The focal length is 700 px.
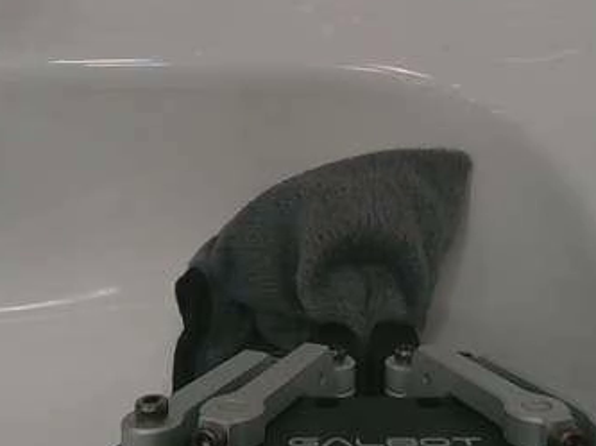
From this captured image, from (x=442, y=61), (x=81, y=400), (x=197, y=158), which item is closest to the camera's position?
(x=442, y=61)

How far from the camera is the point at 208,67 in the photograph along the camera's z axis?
0.811ft

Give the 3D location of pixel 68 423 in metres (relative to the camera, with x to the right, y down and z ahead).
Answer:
(-0.095, 0.083, 0.298)

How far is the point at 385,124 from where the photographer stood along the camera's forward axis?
0.233 metres

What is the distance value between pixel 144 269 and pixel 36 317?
0.054 metres

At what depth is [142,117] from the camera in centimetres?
25.7

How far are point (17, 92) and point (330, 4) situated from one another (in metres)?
0.120

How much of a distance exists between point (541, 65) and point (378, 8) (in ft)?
0.210

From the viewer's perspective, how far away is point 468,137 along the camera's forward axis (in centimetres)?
21.8

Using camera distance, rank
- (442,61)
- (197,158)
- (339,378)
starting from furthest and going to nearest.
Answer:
(197,158) > (442,61) > (339,378)

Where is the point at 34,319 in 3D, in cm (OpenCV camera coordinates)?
(-11.6, 4.2, 31.6)

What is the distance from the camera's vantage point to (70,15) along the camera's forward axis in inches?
10.48

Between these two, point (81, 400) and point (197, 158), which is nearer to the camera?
point (197, 158)

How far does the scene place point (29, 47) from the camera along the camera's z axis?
258mm

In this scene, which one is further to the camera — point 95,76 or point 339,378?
point 95,76

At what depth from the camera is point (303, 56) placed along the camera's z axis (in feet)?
0.803

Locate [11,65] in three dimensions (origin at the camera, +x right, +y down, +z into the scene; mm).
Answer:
(-105, -58, 254)

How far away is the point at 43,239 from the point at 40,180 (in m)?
0.031

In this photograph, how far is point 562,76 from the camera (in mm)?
224

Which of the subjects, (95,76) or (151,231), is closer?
(95,76)

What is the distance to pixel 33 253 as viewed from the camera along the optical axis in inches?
11.97

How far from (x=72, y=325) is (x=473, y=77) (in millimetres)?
202

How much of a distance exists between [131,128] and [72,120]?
22 millimetres
